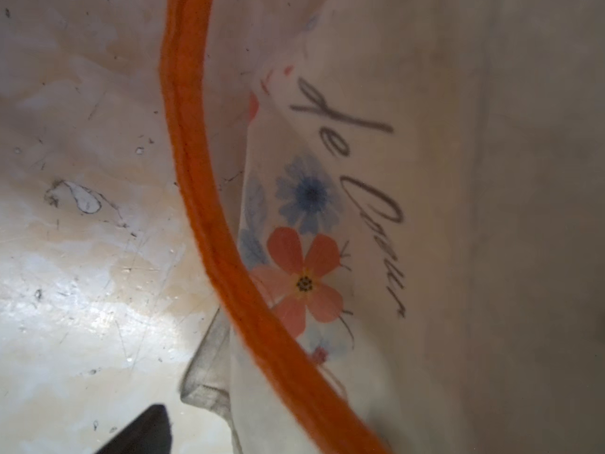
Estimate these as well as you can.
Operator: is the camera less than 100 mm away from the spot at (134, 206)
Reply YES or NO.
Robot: NO
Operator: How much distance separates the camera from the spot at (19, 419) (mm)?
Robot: 160 mm
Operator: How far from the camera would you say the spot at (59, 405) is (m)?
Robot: 0.167 m
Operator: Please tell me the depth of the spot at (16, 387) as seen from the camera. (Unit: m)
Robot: 0.156 m
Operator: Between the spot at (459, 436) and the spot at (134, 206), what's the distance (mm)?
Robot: 165 mm
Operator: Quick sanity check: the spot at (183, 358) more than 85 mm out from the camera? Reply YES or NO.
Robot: YES
